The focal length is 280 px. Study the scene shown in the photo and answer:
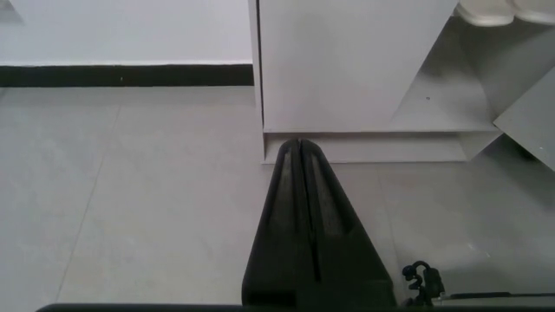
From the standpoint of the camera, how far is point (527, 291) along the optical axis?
1.895 feet

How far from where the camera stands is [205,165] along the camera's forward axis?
715 mm

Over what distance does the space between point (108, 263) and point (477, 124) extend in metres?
0.853

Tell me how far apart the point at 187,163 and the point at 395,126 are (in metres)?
0.504

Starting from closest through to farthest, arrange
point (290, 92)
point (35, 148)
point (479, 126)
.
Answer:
point (290, 92) < point (479, 126) < point (35, 148)

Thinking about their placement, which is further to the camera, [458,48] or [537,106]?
[458,48]

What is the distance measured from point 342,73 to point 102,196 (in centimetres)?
60.8

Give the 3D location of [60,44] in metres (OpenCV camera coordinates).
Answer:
(-0.550, -0.298, 0.718)

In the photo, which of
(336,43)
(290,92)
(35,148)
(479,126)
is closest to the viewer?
(336,43)

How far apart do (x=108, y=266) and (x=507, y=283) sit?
2.818ft

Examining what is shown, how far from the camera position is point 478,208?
682mm

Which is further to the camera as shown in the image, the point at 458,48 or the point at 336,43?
the point at 458,48

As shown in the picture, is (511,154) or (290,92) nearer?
(290,92)

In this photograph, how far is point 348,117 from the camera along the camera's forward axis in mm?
566

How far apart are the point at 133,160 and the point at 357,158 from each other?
0.576m

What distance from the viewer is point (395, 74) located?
0.472 metres

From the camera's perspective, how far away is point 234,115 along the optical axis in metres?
0.791

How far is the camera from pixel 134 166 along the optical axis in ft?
2.326

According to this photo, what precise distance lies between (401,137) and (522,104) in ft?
0.842

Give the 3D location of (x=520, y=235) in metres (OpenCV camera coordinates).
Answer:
(0.589, 0.179, 0.652)

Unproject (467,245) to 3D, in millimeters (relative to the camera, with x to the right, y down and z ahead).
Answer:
(449, 198, 635)

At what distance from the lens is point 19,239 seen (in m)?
0.616

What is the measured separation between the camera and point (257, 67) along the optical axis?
445 millimetres
